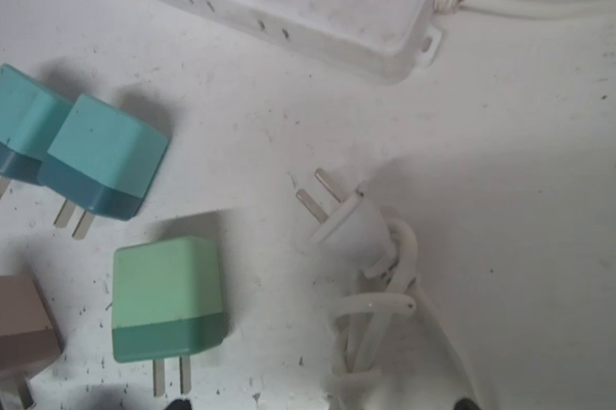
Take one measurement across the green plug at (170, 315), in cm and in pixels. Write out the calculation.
True size ≈ 4.6 cm
Edge pixels: (112, 321), (223, 311)
Size in pixels = √((223 − 112)² + (321 − 311)²) = 111 px
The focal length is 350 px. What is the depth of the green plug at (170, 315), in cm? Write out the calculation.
Distance from the camera = focal length × true size ÷ size in pixels = 350 × 4.6 ÷ 111 = 14.5 cm
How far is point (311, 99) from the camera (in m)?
0.173
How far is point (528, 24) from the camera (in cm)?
15.6
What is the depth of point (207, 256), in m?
0.160
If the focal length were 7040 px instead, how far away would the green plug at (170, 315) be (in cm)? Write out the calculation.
Distance from the camera = focal length × true size ÷ size in pixels = 7040 × 4.6 ÷ 111 = 291.7 cm
